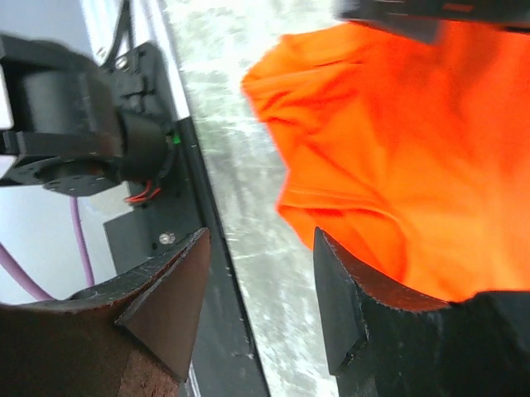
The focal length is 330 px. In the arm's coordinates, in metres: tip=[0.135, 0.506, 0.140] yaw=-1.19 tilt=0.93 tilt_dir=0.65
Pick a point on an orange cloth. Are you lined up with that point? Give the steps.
Orange cloth: pixel (402, 134)
Going straight down, the gripper lands at: (311, 222)
Error right in the image ≈ 0.063 m
Error up in the image ≈ 0.064 m
Image right, in the arm's axes = (cos(yaw), sin(yaw)) = (cos(-1.19), sin(-1.19)) = (0.372, -0.928)
Image up, in the arm's axes = (-sin(yaw), cos(yaw)) = (0.928, 0.372)
Move = error right × image right + error up × image up = 0.063 × (0.372, -0.928) + 0.064 × (0.928, 0.372) = (0.083, -0.035) m
New position = tip + move = (0.135, 0.506) + (0.083, -0.035) = (0.218, 0.471) m
Length of the move = √(0.083² + (-0.035)²) = 0.090 m
Lined up (within 0.02 m)? 0.090 ≥ 0.02, so no
